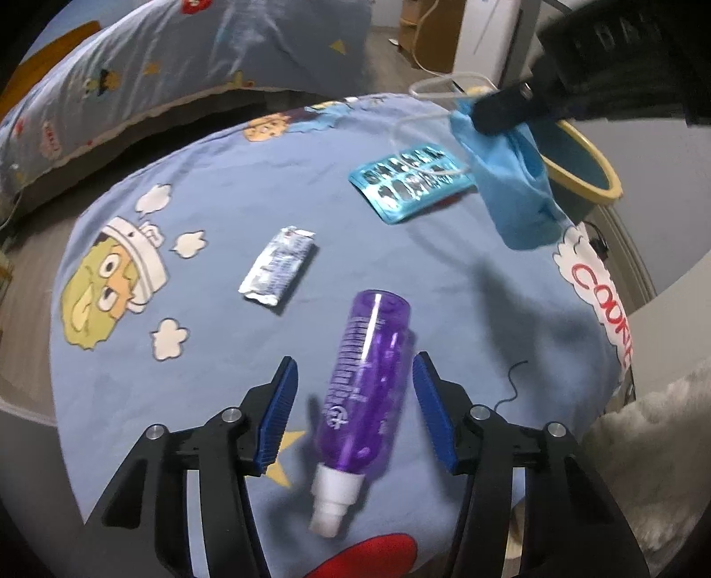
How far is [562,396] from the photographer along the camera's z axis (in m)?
0.132

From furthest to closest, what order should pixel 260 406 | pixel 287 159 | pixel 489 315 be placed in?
pixel 287 159, pixel 489 315, pixel 260 406

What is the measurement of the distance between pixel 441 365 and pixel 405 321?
40mm

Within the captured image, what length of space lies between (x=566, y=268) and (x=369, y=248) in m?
0.165

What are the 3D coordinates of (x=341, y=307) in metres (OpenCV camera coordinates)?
(-0.008, 0.008, 0.165)

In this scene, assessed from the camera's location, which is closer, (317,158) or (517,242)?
(517,242)

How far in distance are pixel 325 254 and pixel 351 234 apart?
0.080 ft

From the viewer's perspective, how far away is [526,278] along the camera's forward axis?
0.173m

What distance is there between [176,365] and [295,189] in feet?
0.531

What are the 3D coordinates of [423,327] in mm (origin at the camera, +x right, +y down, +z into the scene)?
(40, 20, 158)

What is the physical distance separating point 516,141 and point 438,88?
3.893 ft

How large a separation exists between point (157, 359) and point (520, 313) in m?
0.244

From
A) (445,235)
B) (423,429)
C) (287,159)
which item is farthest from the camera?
(287,159)

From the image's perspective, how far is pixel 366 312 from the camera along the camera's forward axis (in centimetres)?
13.1

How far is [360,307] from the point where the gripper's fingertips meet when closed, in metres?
0.028

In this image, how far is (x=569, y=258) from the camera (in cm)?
18.3

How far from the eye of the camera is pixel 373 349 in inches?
4.72

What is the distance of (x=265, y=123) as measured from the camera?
0.258 metres

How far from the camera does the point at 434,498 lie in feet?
0.360

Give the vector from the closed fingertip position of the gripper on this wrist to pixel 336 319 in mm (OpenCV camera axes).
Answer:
(-11, -19, 30)

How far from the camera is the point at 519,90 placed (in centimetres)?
6.6

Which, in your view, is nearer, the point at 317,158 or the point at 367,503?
the point at 367,503

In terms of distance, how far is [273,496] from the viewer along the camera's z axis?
4.33 inches

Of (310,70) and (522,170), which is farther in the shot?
(310,70)

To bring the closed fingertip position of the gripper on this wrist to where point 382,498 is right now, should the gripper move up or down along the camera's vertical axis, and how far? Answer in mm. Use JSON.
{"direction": "down", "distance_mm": 70}

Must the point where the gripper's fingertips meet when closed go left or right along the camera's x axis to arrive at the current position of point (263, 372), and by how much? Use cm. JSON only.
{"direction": "left", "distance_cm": 5.2}

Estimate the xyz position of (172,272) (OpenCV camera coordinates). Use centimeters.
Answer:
(-13.8, -1.6, 17.2)
